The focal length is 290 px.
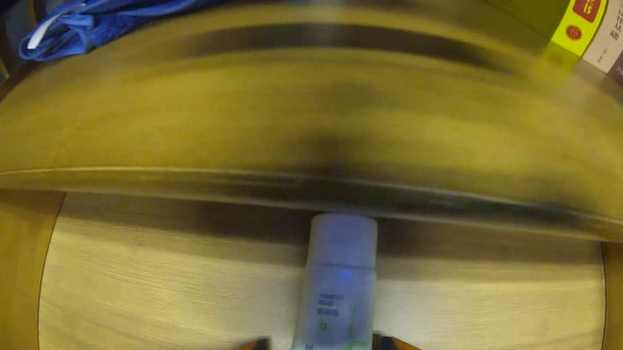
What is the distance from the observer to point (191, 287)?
0.477ft

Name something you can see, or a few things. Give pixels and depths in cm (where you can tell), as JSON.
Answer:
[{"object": "countertop", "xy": [317, 109]}, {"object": "yellow box", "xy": [563, 3]}, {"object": "wooden drawer", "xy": [150, 294], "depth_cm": 14.3}]

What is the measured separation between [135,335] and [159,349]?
20 mm

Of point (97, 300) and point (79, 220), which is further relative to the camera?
point (79, 220)

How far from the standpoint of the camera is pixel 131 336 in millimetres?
128

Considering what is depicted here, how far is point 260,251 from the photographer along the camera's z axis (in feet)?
0.510

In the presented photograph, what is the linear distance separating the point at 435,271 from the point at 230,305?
12.1 centimetres

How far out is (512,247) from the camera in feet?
0.494

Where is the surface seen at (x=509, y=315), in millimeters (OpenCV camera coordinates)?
(127, 94, 130)

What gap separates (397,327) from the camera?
131 mm

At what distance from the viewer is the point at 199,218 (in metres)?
0.166

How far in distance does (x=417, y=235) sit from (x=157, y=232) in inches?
6.36

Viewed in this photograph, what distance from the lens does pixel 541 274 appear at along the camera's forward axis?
0.141 meters

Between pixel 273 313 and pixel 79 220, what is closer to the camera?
pixel 273 313

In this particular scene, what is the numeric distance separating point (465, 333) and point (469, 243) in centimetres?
6.4

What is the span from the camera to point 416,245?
0.506 ft

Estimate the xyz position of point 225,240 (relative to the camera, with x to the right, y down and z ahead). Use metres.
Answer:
(-0.051, 0.042, 0.159)
